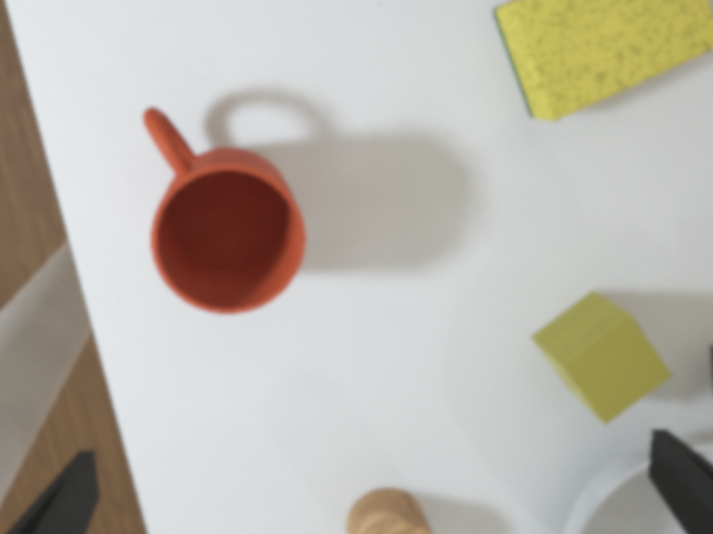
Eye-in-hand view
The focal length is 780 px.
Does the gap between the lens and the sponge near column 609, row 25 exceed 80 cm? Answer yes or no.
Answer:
no
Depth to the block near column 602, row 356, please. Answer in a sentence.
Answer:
It's roughly 46.2 cm from the lens.
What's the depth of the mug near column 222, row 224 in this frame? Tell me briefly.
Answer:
Approximately 45.3 cm.
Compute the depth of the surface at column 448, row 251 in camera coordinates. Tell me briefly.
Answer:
Approximately 48.3 cm.
